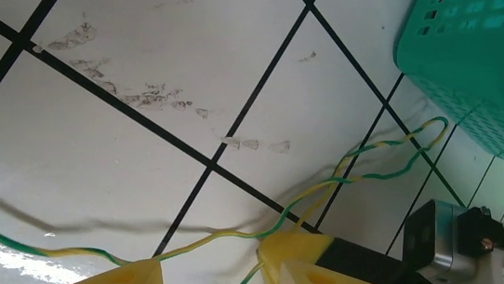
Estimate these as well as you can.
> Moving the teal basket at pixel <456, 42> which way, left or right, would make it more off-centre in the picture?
right
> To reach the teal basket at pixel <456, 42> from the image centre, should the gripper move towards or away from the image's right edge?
towards
